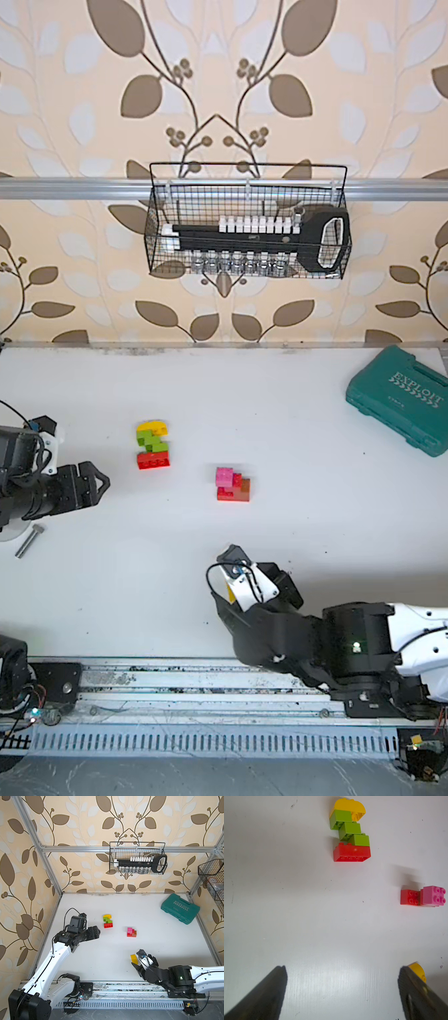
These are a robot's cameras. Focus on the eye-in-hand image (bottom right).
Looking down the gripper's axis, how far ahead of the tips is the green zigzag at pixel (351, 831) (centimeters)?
Around 21.1 cm

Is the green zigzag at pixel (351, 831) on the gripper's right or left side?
Right

